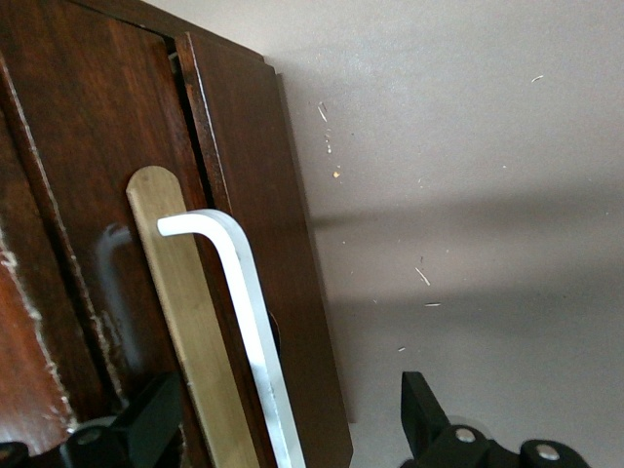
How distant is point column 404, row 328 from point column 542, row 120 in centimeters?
17.4 cm

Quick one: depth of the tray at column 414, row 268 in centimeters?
no tray in this image

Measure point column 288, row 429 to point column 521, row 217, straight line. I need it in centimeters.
20.1 cm

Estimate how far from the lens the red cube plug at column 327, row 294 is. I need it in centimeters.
no red cube plug in view

